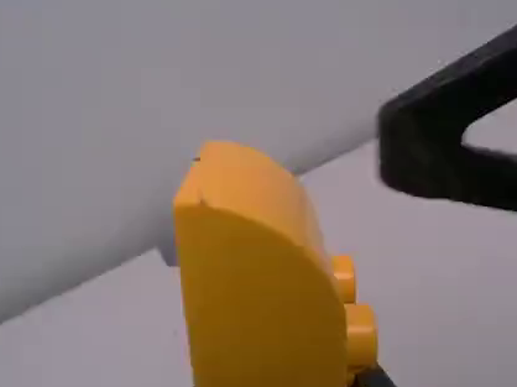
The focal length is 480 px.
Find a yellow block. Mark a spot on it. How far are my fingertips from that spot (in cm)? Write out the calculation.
Where the fingertips would meet: pixel (292, 386), depth: about 9.5 cm
Yellow block: pixel (264, 310), depth: about 6.0 cm
Ahead = object depth - fingertip depth = 6.0 - 9.5 = -3.5 cm
Right of the fingertips: about -0.4 cm
Down from the fingertips: about -2.2 cm
Straight-line distance = sqrt(ahead^2 + right^2 + down^2) = sqrt((-3.5)^2 + (-0.4)^2 + (-2.2)^2) = 4.2 cm
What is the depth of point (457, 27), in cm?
51.3
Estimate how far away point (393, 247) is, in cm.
40.4
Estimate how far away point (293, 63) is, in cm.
42.1
